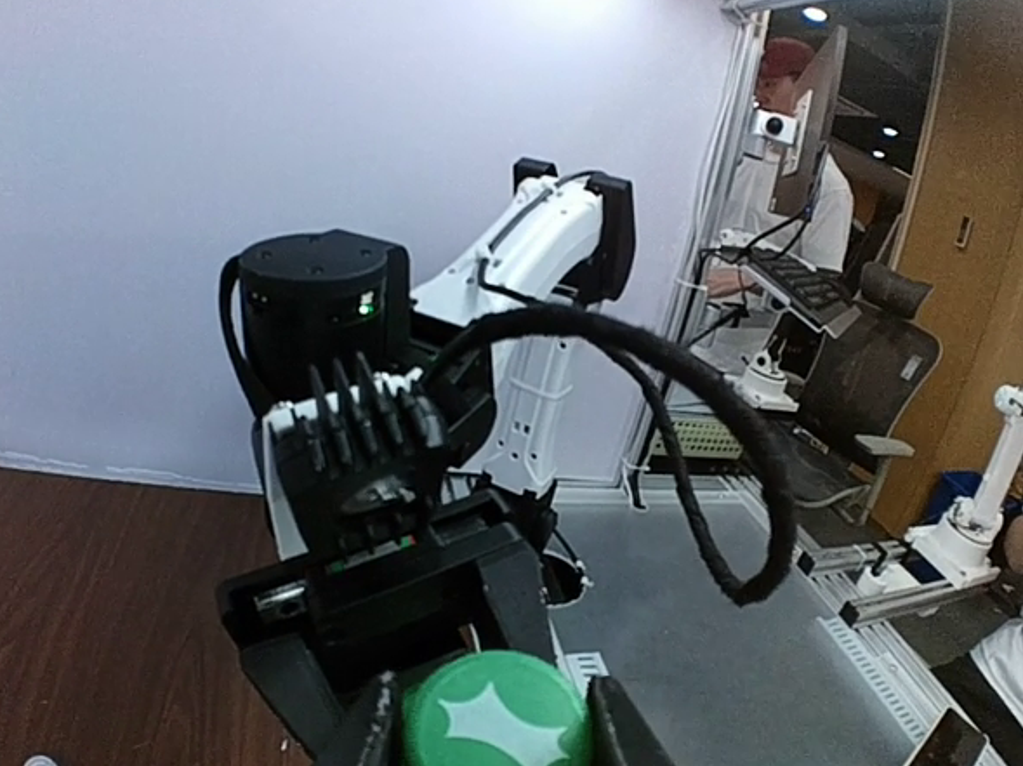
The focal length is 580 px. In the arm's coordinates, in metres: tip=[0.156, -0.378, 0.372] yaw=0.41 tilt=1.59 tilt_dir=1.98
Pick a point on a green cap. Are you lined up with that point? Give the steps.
Green cap: at (495, 723)
Where the gripper would land if lowered vertically: (492, 703)
Error right in the image ≈ -0.001 m
Error up in the image ≈ -0.013 m
Image right, in the arm's axes = (cos(yaw), sin(yaw)) = (cos(0.41), sin(0.41)) = (0.917, 0.399)
Image up, in the arm's axes = (-sin(yaw), cos(yaw)) = (-0.399, 0.917)
Move = error right × image right + error up × image up = -0.001 × (0.917, 0.399) + (-0.013) × (-0.399, 0.917) = (0.004, -0.012) m
Goal = tip + move = (0.156, -0.378) + (0.004, -0.012) = (0.160, -0.390) m
Length of the move = √(0.004² + (-0.012)²) = 0.013 m
Lined up (within 0.02 m)? 0.013 < 0.02, so yes
